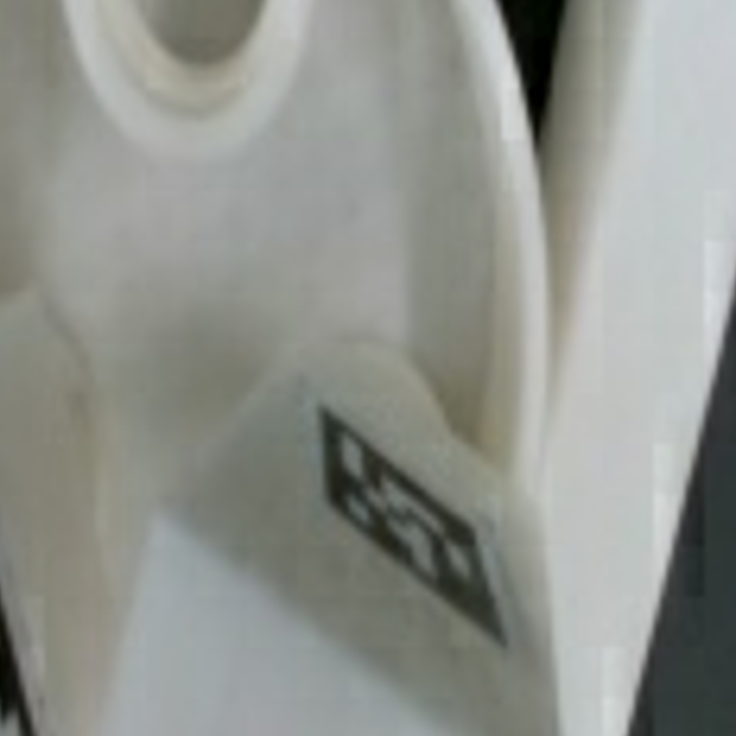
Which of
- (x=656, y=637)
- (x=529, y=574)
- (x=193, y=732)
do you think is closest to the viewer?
(x=193, y=732)

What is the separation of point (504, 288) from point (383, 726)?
74 millimetres

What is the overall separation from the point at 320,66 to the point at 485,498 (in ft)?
0.153

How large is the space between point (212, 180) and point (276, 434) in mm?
58

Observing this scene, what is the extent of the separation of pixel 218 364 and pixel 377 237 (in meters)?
0.028

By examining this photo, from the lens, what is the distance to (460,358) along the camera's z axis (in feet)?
0.511

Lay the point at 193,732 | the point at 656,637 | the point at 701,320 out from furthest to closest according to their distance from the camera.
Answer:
the point at 656,637, the point at 701,320, the point at 193,732

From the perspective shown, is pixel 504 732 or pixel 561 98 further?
pixel 561 98

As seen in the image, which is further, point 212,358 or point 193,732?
point 212,358

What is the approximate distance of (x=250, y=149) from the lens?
0.154 m

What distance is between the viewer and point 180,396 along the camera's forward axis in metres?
0.159

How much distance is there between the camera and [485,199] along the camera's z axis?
0.486ft

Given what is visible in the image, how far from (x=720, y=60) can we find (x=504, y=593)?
0.055 metres

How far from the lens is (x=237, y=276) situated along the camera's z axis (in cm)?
15.7

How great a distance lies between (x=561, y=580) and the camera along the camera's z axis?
14.9 centimetres

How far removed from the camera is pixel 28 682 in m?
0.121

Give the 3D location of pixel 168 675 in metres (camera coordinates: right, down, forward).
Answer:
(-0.015, 0.013, 0.076)

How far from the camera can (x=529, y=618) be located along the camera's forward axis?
11.1cm

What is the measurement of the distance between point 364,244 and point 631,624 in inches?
2.03

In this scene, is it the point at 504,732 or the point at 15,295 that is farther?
the point at 15,295

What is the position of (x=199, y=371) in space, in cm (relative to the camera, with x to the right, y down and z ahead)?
(-2.7, 0.0, 15.9)

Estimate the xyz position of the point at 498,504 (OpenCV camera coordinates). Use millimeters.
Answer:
(17, 10, 135)

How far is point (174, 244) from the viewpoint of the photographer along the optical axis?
0.156 meters
